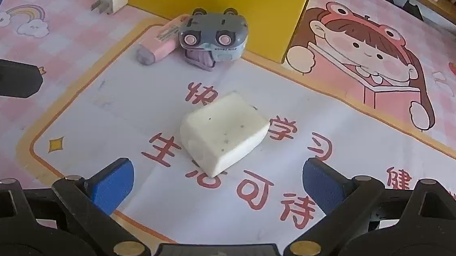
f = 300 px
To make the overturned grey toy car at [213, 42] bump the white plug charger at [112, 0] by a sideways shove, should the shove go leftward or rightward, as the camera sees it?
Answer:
leftward
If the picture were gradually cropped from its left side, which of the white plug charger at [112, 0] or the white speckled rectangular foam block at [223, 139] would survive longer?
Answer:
the white speckled rectangular foam block
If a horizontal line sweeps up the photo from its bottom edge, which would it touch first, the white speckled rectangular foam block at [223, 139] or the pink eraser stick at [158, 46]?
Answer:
the white speckled rectangular foam block
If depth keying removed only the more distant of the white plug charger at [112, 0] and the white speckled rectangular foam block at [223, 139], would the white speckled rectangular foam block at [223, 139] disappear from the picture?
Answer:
no
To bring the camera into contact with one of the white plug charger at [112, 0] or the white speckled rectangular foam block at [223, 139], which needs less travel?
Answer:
the white speckled rectangular foam block
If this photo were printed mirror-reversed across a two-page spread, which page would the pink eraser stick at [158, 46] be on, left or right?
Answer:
right
